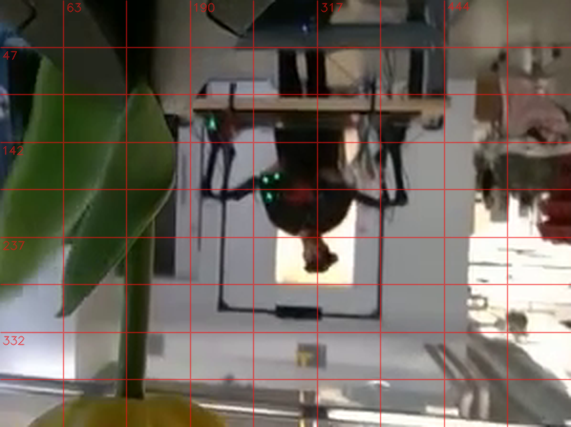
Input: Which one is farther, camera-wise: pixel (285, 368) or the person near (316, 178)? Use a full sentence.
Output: From the camera's viewpoint, the farther of pixel (285, 368) and the person near (316, 178) is pixel (285, 368).
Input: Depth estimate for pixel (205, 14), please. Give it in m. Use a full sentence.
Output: Along the camera's viewing axis, pixel (205, 14) is 0.07 metres out.
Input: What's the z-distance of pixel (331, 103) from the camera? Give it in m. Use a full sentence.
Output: The distance from the camera to pixel (331, 103) is 2.65 metres.
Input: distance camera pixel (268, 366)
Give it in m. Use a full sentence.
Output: The camera sees pixel (268, 366) at a depth of 4.62 metres.
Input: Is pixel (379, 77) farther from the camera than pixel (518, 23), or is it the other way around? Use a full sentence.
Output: For pixel (379, 77) versus pixel (518, 23), the deeper object is pixel (518, 23).
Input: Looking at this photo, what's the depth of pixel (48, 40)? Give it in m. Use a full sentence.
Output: The image puts pixel (48, 40) at a depth of 0.07 metres.
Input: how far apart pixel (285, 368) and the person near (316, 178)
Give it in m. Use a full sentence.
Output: From pixel (285, 368) to the person near (316, 178) it is 2.07 metres.
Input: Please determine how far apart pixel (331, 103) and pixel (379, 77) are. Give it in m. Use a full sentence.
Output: As the crow flies, pixel (331, 103) to pixel (379, 77) is 0.60 metres.
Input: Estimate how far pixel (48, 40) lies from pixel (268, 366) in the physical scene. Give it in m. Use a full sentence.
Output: Measured in 3D, the distance from pixel (268, 366) to pixel (48, 40) is 4.69 metres.
